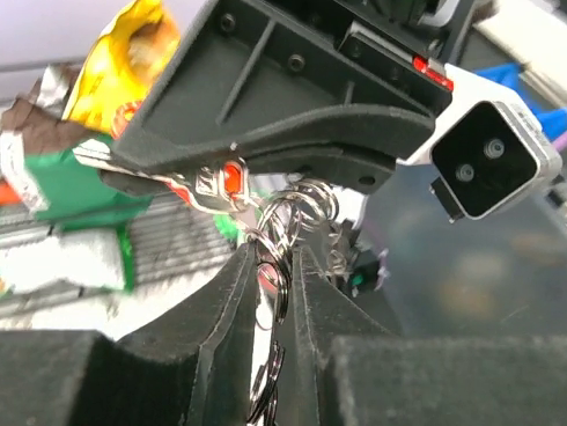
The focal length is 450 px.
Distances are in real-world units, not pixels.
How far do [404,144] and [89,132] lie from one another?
36.1 centimetres

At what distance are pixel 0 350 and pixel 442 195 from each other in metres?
0.208

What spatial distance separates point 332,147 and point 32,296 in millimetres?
564

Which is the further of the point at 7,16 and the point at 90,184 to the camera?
the point at 7,16

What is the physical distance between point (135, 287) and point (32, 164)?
9.93 inches

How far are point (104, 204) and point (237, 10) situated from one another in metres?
0.389

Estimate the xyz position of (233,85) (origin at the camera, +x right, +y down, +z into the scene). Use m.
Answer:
(-0.018, -0.045, 0.158)

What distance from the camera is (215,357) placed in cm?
6.9

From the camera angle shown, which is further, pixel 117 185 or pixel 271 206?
pixel 271 206

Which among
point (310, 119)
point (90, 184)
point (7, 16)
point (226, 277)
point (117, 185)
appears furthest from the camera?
point (7, 16)

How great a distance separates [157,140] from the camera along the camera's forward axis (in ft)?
0.446

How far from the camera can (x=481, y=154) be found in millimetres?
193

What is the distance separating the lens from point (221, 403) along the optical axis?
0.075 meters

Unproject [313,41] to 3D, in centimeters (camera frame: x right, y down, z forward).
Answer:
(1.1, -6.4, 16.5)

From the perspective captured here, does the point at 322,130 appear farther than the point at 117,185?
Yes

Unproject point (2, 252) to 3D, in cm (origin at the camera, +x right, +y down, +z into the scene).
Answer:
(-32.4, 4.6, 52.9)

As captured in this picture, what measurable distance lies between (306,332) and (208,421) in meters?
0.023

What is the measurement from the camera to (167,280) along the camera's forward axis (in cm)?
64.4

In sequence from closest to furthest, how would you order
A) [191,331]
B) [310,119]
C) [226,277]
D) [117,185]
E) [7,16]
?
[191,331] < [226,277] < [117,185] < [310,119] < [7,16]

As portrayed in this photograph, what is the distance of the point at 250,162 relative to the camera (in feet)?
0.538

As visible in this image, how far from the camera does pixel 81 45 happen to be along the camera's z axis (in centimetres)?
58.2

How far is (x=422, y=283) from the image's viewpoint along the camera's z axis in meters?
0.673

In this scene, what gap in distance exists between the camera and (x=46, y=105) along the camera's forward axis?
17.60 inches
